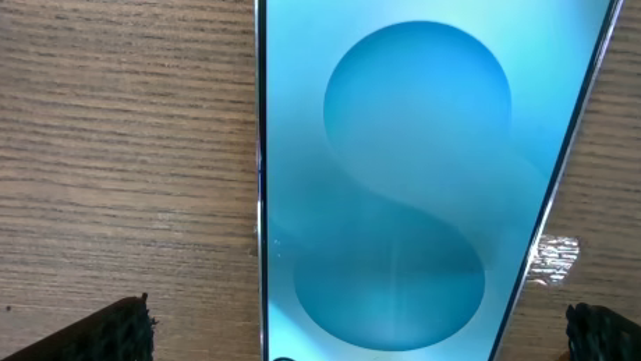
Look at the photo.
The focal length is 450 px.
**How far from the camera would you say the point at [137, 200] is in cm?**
~13.0 cm

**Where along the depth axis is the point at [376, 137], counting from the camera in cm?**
~9.8 cm

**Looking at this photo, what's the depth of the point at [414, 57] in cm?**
~8.9 cm

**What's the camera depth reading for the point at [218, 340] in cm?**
~15.4 cm

